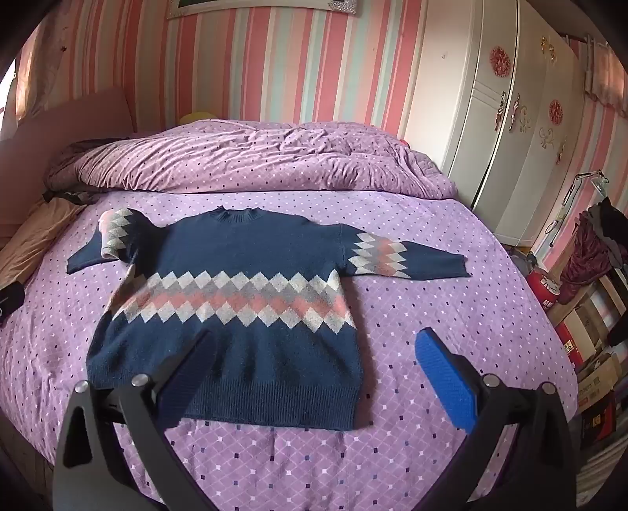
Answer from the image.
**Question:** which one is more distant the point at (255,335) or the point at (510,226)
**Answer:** the point at (510,226)

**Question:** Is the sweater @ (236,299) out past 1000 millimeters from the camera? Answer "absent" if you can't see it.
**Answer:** no

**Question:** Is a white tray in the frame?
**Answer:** no

